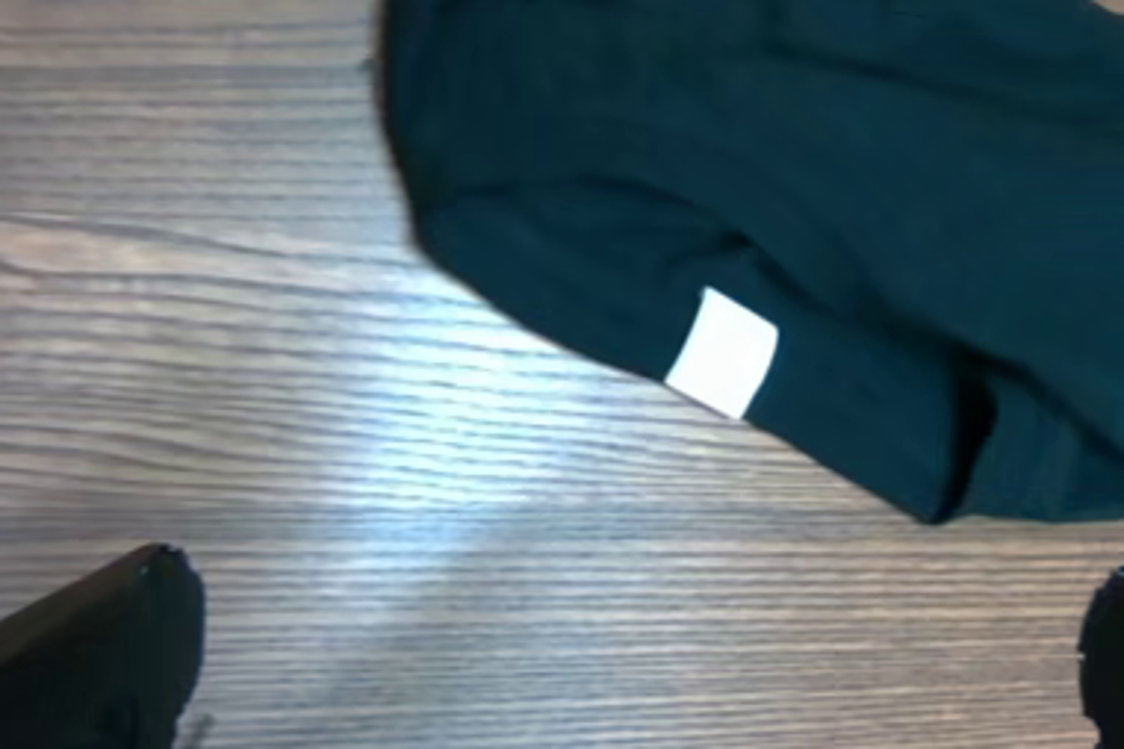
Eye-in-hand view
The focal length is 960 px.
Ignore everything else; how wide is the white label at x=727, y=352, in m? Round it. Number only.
0.03
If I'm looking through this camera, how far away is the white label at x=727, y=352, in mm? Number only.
298
